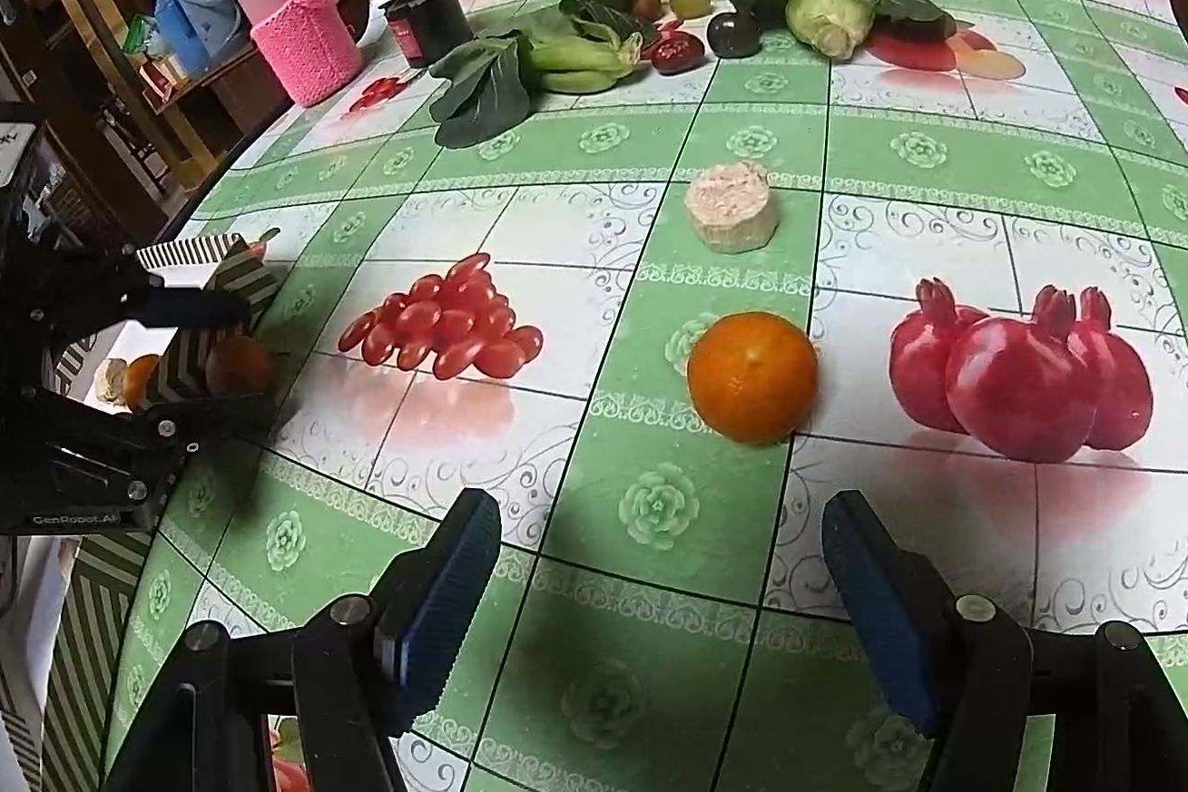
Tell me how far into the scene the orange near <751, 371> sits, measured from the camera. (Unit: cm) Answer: 12.5
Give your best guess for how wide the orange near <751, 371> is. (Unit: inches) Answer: 1.2
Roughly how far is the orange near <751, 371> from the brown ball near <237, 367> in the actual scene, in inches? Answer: 7.7
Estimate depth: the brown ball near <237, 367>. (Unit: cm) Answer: 17.7
